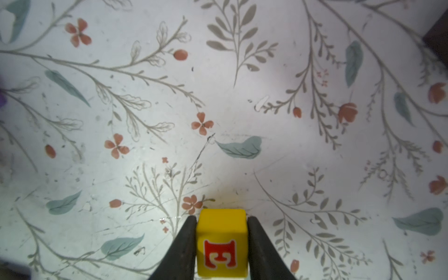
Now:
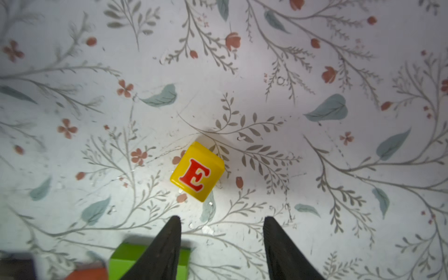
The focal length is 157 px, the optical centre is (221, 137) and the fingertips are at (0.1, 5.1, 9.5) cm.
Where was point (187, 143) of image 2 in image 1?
[252, 207]
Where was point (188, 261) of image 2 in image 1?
out of view
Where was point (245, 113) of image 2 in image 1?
[329, 196]
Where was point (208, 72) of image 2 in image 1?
[305, 138]
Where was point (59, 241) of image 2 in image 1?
[67, 266]
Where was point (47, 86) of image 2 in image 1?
[109, 90]
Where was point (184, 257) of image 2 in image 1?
out of view
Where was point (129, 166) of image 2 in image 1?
[177, 211]
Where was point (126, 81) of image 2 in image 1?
[207, 116]
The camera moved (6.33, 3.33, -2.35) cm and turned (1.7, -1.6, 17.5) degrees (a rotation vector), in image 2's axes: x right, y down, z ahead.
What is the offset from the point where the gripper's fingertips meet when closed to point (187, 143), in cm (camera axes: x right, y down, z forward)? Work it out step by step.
In image 1: (252, 207)
Lens distortion: small
Corrected for the turn = (252, 207) rotated by (-1.7, 1.6, -17.5) degrees = (278, 200)
Shift in x = 278 - 187 = 91 px
Pixels from centre = 278 - 221 = 57 px
Depth = (focal length · move right - pixels from centre · move ahead) / shift = (157 · 6.33 - 57 · (-2.35)) / 91 = (993.81 - (-133.95)) / 91 = 1127.76 / 91 = 12.4 cm
Right of the camera = (x - centre x) · depth / focal length = (187 - 221) · 12.4 / 157 = -2.7 cm
Down from the camera = (y - centre y) · depth / focal length = (143 - 137) · 12.4 / 157 = 0.5 cm
Offset = (right, down, depth) - fingertips = (-2.7, 0.5, 12.4) - (0.1, 5.1, 9.5) = (-2.8, -4.6, 2.9) cm
Would the fingertips close on that exact spot? no
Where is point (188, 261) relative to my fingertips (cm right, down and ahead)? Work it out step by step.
In image 1: out of view, so can't triangulate
Depth by eye ≈ 13.0 cm
Right of the camera ≈ -2.7 cm
Down from the camera ≈ 9.6 cm
Offset = (right, down, depth) - fingertips = (-2.7, 9.6, 13.0) - (0.1, 5.1, 9.5) = (-2.8, 4.5, 3.5) cm
Would the fingertips close on that exact spot? no
